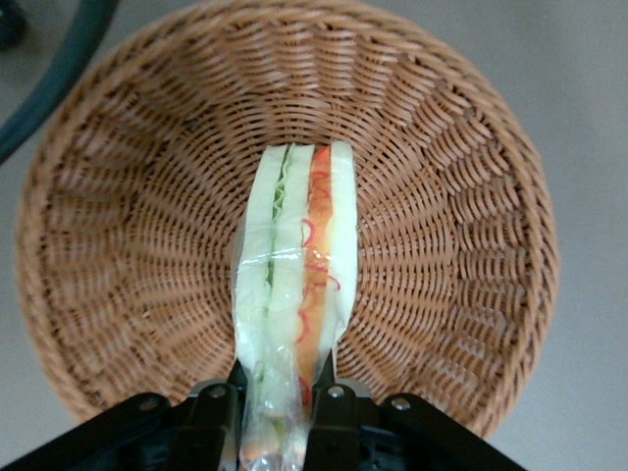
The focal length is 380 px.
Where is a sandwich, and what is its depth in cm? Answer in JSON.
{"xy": [294, 265], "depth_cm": 14.9}
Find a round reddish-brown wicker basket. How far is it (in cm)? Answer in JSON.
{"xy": [461, 205], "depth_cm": 23.5}
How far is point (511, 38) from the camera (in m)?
0.24
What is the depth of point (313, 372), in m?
0.14
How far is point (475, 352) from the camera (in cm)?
23.1
